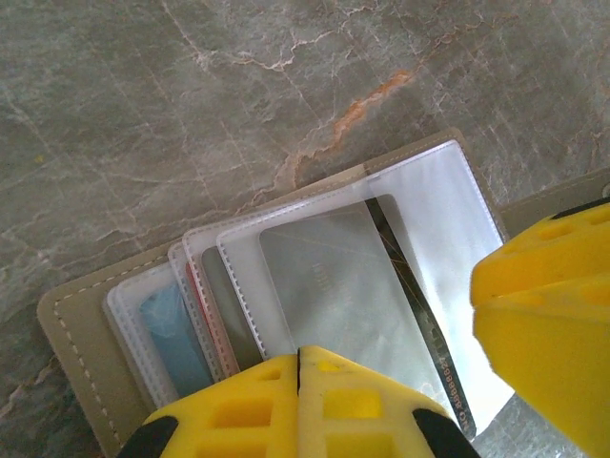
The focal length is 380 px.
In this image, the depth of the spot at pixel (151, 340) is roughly 8.8 centimeters.
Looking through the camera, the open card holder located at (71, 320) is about 8.4 centimeters away.
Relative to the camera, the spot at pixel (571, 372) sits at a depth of 7.5 centimeters.
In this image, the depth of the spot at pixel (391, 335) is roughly 11.5 centimeters.
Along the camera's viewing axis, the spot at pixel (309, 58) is 13.4 centimeters out.
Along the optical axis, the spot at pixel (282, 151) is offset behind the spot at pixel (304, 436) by 6.5 centimeters.
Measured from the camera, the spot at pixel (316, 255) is 10.9 centimeters away.
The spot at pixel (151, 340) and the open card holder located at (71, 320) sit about 1.8 centimeters from each other.
